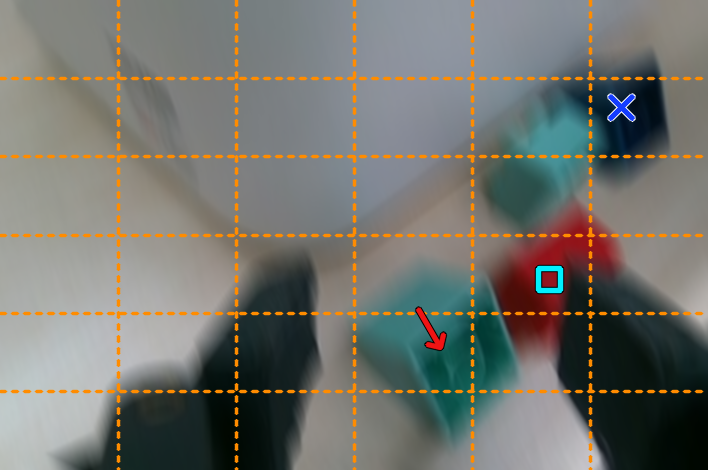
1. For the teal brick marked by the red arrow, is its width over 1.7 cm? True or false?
True.
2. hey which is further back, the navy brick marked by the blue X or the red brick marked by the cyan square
The navy brick.
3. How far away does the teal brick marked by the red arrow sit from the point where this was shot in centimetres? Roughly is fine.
Approx. 14 cm.
